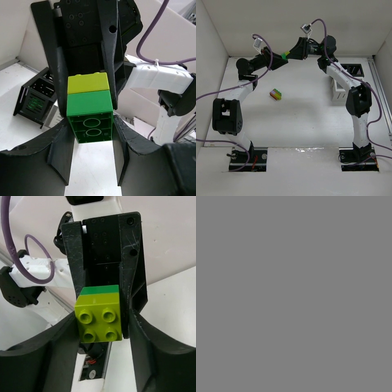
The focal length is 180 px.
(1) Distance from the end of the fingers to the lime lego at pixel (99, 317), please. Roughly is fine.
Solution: approximately 19mm
